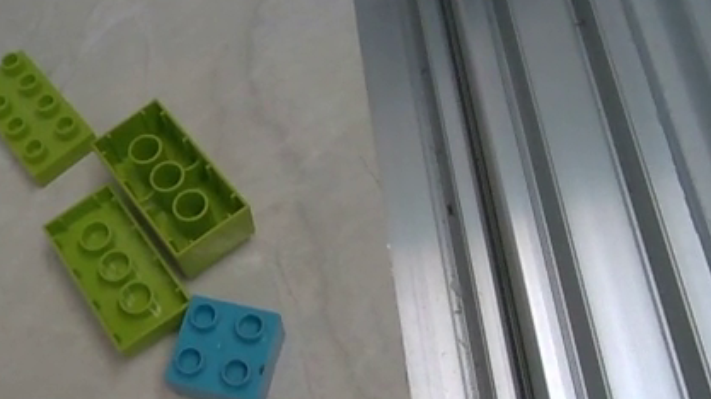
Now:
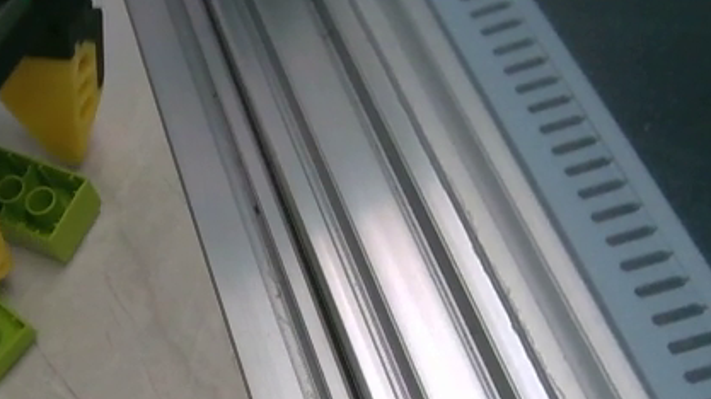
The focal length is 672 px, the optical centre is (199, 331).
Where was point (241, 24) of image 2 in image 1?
out of view
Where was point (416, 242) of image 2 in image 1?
[647, 289]
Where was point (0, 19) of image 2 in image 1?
moved
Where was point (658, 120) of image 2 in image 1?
out of view
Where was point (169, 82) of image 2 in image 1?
[382, 47]
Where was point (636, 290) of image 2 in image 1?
out of view
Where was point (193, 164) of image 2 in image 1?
[394, 145]
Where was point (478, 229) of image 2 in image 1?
out of view
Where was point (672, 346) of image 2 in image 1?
out of view
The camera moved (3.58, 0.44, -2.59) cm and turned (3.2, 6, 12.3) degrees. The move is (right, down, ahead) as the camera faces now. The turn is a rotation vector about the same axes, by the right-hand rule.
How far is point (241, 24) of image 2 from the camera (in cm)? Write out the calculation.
Same point in image 1: out of view, so can't triangulate
Depth by eye ≈ 32.1 cm
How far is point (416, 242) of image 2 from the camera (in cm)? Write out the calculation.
Same point in image 1: (647, 289)
Lens distortion: small
Without the rotation = (647, 289) rotated by (-3.2, -6, -12.3) degrees = (536, 247)
Parallax in x = 536 - 416 = 120 px
Pixels from centre = 536 - 199 = 337 px
Depth = (focal length · move right - pixels from centre · move ahead) / parallax = (672 · 3.58 - 337 · (-2.59)) / 120 = (2405.76 - (-872.83)) / 120 = 3278.59 / 120 = 27.3 cm
